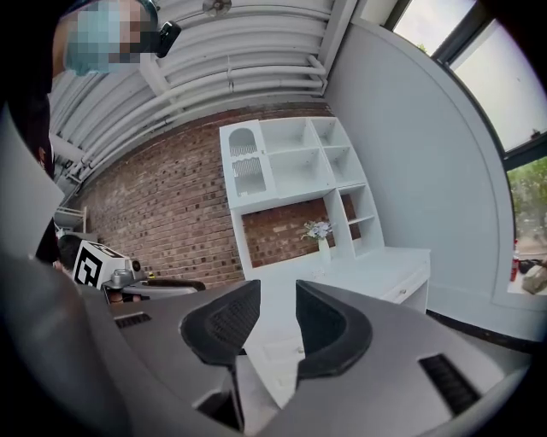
3D dist the surface at (220, 133) to the surface at (160, 245): 1.171 m
estimated 3D distance, the surface at (213, 189) to the surface at (185, 158): 0.541 m
the surface at (161, 223) observed depth: 1.039 m
nearest to cam (the surface at (160, 245)|the surface at (220, 133)): the surface at (220, 133)
measured depth of the surface at (213, 189): 1.105 m
